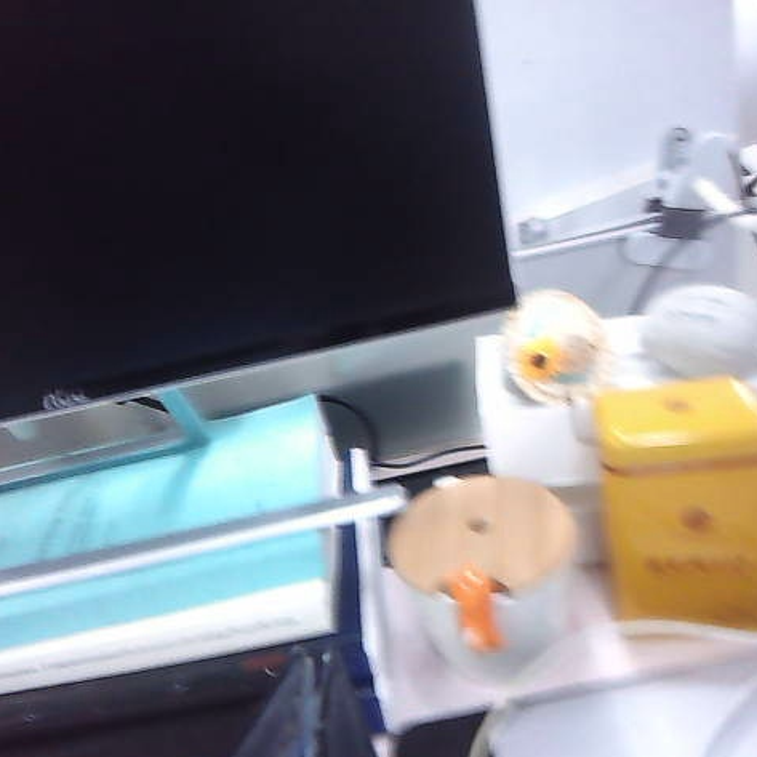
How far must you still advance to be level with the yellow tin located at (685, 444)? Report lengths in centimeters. Still 23.6 cm.
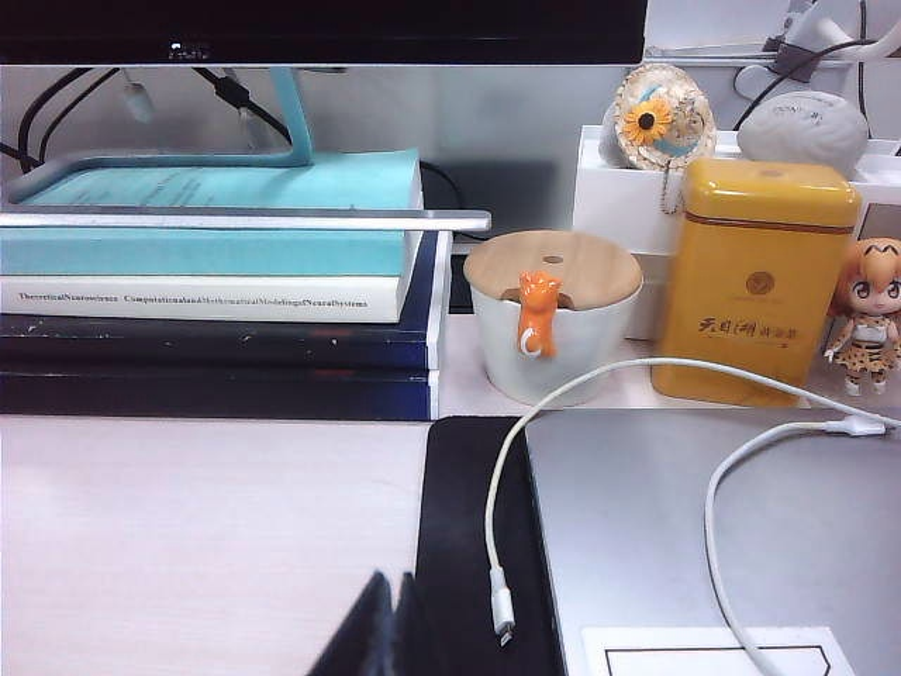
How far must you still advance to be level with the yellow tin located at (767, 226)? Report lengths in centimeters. Still 26.1 cm.
